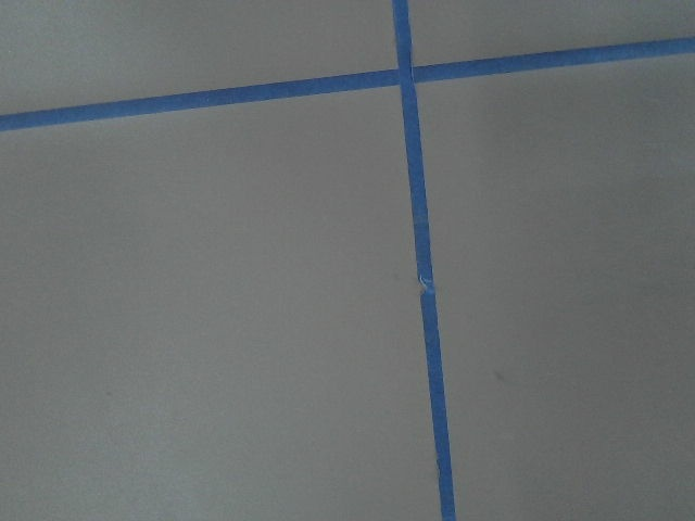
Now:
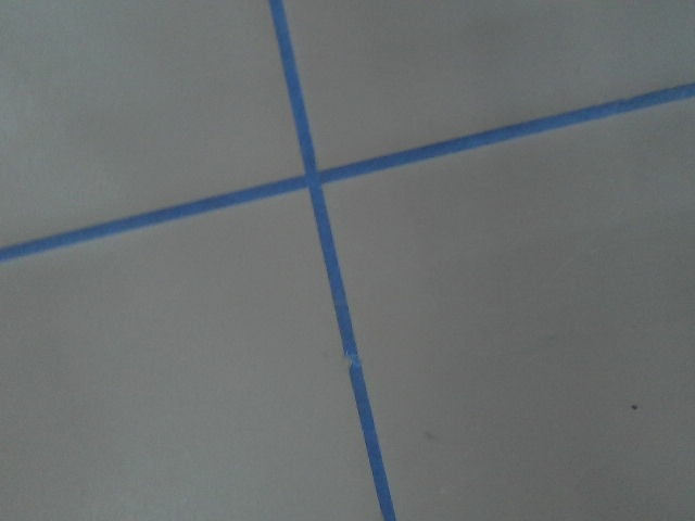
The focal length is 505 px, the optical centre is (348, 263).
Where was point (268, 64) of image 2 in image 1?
out of view
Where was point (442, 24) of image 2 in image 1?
out of view
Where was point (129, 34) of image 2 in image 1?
out of view
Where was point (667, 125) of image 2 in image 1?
out of view
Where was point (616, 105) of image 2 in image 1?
out of view
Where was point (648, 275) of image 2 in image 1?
out of view
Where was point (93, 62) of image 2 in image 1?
out of view
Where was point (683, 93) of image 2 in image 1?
out of view
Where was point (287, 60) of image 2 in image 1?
out of view
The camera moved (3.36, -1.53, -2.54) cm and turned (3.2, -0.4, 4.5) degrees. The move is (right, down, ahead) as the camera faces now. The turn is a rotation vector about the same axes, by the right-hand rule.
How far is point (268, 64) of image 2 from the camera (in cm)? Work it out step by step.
Same point in image 1: out of view, so can't triangulate
Depth by eye ≈ 34.7 cm
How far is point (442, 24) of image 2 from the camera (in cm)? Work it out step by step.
Same point in image 1: out of view, so can't triangulate
Depth by eye ≈ 34.6 cm
